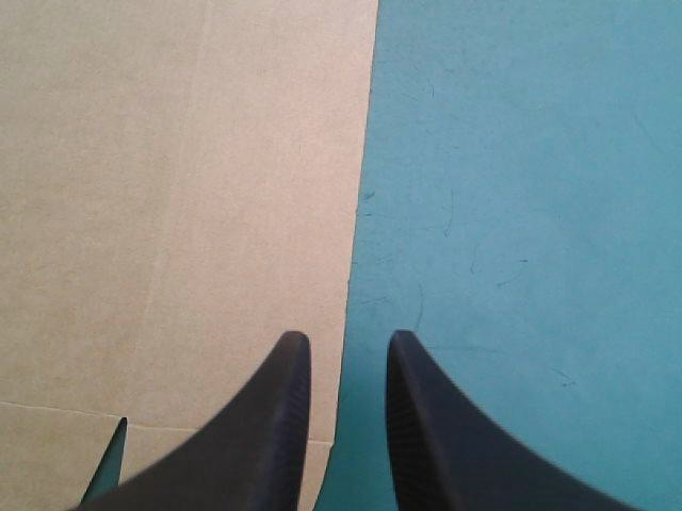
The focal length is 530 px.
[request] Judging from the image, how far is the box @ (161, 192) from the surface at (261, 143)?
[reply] Roughly 2.4in
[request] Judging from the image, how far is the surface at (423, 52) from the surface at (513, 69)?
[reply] Roughly 2.1in
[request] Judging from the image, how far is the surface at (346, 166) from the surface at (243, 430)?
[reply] Roughly 8.8in
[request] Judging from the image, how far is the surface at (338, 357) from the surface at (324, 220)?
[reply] Roughly 2.8in
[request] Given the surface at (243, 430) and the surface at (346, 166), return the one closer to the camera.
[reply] The surface at (243, 430)
